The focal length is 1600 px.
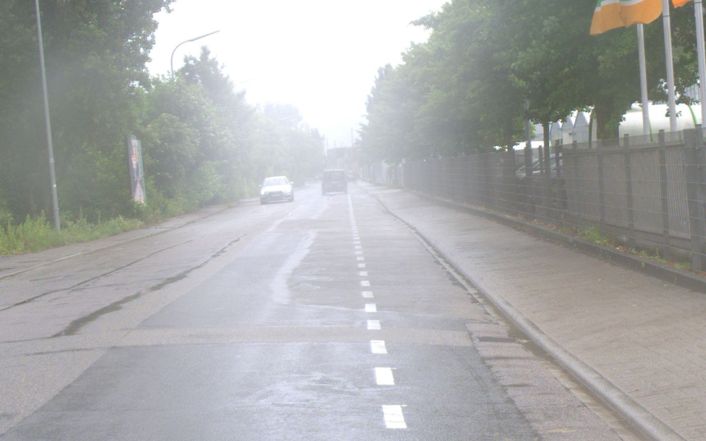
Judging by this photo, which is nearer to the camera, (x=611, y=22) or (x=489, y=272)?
(x=489, y=272)

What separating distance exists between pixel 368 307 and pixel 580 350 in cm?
474

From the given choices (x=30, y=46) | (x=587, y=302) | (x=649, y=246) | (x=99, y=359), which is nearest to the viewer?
(x=99, y=359)

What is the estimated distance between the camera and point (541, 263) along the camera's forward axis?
83.0 feet

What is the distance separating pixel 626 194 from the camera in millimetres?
23832

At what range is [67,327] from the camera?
17236mm

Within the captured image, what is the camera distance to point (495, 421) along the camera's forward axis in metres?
10.5

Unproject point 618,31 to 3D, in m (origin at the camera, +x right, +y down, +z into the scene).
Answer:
(4.13, -2.93, 24.82)

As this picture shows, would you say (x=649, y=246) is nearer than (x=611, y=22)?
Yes

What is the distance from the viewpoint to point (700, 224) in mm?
20020

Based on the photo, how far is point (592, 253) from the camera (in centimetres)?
2597

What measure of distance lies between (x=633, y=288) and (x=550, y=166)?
1406 centimetres

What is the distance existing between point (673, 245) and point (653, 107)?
8.59 metres

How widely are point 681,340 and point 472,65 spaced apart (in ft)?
95.6

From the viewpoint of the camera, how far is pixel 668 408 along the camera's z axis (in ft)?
34.4

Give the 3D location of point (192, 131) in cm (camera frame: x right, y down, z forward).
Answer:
(-768, -423, 7674)

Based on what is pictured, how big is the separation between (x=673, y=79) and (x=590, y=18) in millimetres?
1754

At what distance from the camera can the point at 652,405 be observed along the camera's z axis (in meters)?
10.6

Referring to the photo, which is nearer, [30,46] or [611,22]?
[611,22]

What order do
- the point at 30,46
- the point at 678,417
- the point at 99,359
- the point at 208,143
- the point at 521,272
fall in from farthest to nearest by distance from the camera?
the point at 208,143
the point at 30,46
the point at 521,272
the point at 99,359
the point at 678,417

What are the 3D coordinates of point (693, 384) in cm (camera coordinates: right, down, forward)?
(241, 116, 1131)

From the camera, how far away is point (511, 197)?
42.0 metres

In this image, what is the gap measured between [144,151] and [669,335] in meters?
48.7
